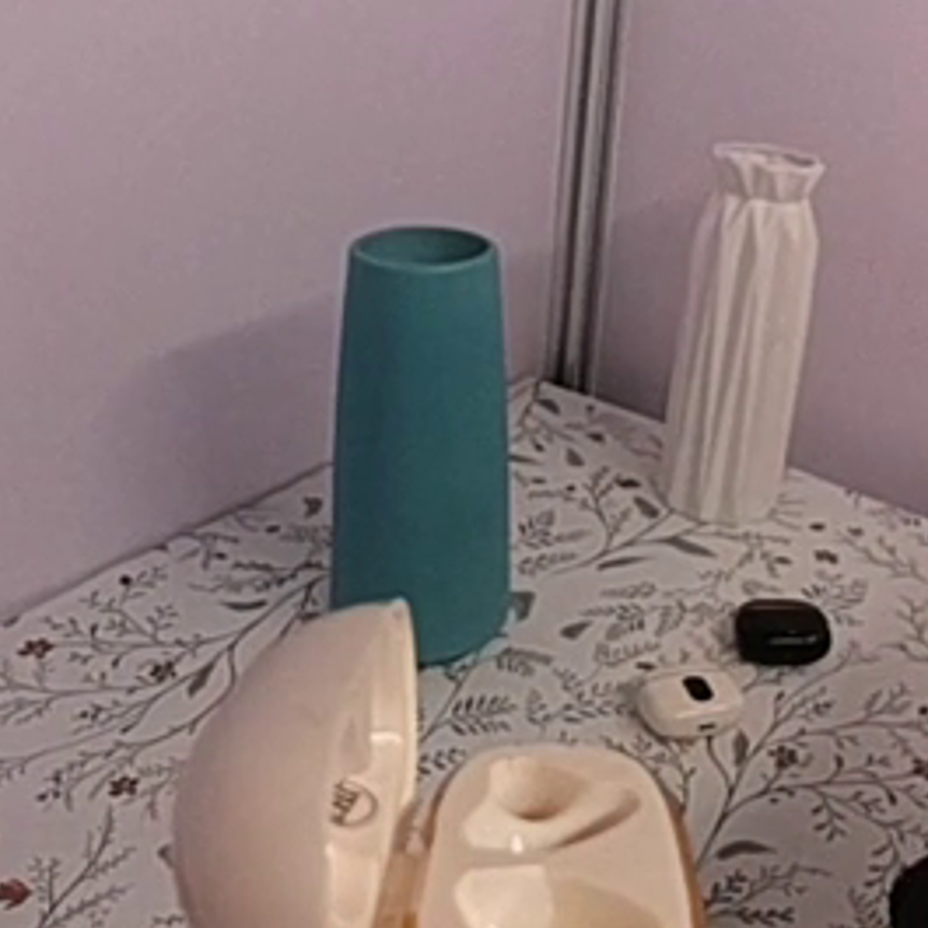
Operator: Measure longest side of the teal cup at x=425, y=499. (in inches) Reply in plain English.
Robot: That's around 8.7 inches.
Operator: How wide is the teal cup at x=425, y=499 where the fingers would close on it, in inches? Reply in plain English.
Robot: Close to 3.3 inches.
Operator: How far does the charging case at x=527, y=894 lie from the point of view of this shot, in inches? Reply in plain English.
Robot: 3.3 inches, roughly.
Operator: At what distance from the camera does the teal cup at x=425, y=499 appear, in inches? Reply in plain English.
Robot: About 22.7 inches.
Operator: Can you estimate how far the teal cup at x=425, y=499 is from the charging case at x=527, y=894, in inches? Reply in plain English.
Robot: Close to 19.6 inches.
